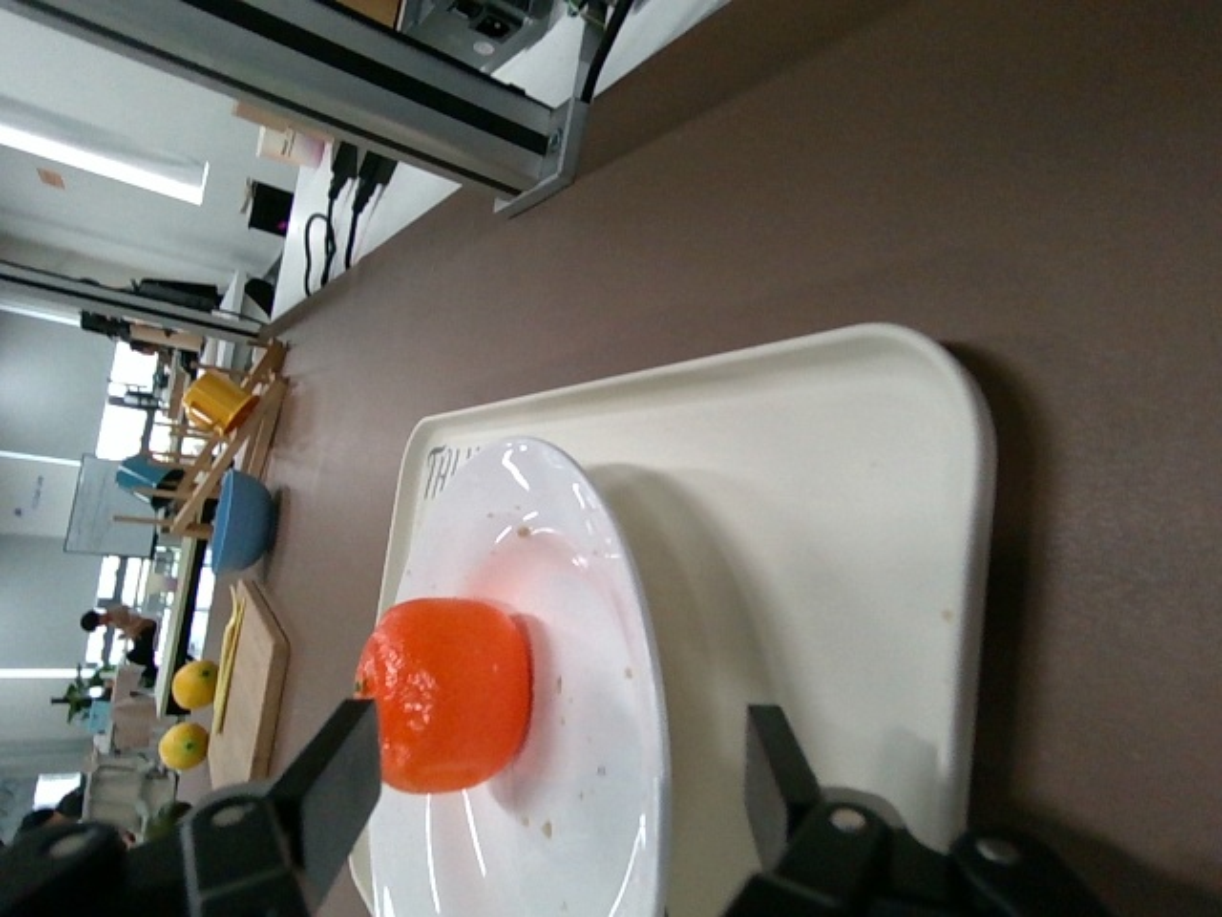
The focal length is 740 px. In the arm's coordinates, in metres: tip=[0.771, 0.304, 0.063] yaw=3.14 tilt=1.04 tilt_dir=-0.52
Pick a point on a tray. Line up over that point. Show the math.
Tray: pixel (795, 488)
Where the gripper would land: (648, 728)
Error right in the image ≈ 0.021 m
Error up in the image ≈ 0.060 m
Image right, in the arm's axes = (cos(yaw), sin(yaw)) = (cos(3.14), sin(3.14)) = (-1.000, 0.002)
Image up, in the arm's axes = (-sin(yaw), cos(yaw)) = (-0.002, -1.000)
Move = error right × image right + error up × image up = 0.021 × (-1.000, 0.002) + 0.060 × (-0.002, -1.000) = (-0.021, -0.060) m
Goal = tip + move = (0.771, 0.304) + (-0.021, -0.060) = (0.750, 0.244) m
Length of the move = √((-0.021)² + (-0.060)²) = 0.064 m
Lined up already (within 0.02 m)? 0.064 ≥ 0.02, so no
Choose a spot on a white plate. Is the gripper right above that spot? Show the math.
White plate: pixel (566, 831)
Where the gripper would land: (648, 728)
Error right in the image ≈ -0.090 m
Error up in the image ≈ -0.035 m
Image right, in the arm's axes = (cos(yaw), sin(yaw)) = (cos(3.14), sin(3.14)) = (-1.000, 0.002)
Image up, in the arm's axes = (-sin(yaw), cos(yaw)) = (-0.002, -1.000)
Move = error right × image right + error up × image up = -0.090 × (-1.000, 0.002) + (-0.035) × (-0.002, -1.000) = (0.090, 0.035) m
Goal = tip + move = (0.771, 0.304) + (0.090, 0.035) = (0.861, 0.339) m
Length of the move = √(0.090² + 0.035²) = 0.097 m
Lined up (within 0.02 m)? 0.097 ≥ 0.02, so no
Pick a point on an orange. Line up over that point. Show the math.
Orange: pixel (443, 667)
Where the gripper would land: (648, 728)
Error right in the image ≈ -0.112 m
Error up in the image ≈ 0.020 m
Image right, in the arm's axes = (cos(yaw), sin(yaw)) = (cos(3.14), sin(3.14)) = (-1.000, 0.002)
Image up, in the arm's axes = (-sin(yaw), cos(yaw)) = (-0.002, -1.000)
Move = error right × image right + error up × image up = -0.112 × (-1.000, 0.002) + 0.020 × (-0.002, -1.000) = (0.112, -0.020) m
Goal = tip + move = (0.771, 0.304) + (0.112, -0.020) = (0.883, 0.284) m
Length of the move = √(0.112² + (-0.020)²) = 0.114 m
Lined up already (within 0.02 m)? 0.114 ≥ 0.02, so no
